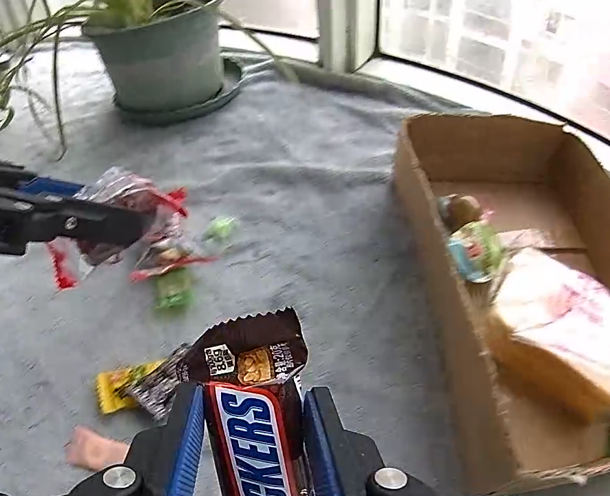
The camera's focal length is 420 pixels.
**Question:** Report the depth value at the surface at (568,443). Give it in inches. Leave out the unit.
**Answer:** 7.7

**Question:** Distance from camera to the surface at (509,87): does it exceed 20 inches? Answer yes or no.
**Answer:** no

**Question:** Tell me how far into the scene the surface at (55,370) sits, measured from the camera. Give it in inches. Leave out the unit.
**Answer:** 9.1

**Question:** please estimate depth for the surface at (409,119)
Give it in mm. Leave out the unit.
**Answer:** 297

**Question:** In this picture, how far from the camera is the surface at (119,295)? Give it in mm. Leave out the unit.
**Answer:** 271

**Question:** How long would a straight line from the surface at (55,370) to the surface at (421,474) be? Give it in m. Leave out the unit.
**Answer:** 0.230

